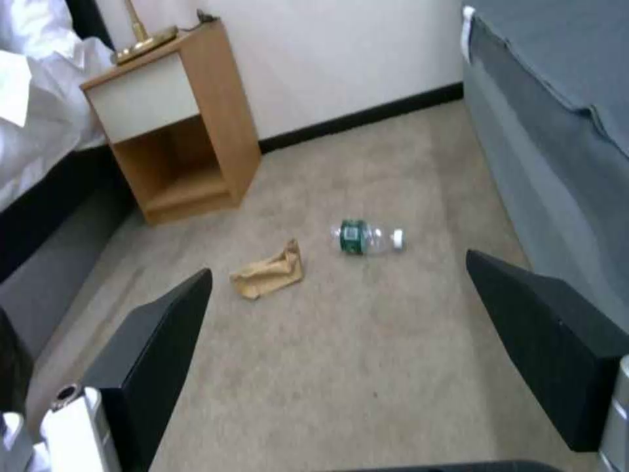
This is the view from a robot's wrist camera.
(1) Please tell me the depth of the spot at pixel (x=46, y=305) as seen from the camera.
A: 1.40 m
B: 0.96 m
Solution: B
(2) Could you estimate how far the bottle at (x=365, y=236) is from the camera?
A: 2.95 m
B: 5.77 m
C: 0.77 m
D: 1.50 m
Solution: C
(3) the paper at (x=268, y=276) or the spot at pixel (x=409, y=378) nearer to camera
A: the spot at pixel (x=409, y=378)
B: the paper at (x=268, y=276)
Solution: A
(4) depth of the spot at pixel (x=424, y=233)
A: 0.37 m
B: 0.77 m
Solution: B
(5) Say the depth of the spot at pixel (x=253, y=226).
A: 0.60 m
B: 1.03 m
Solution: B
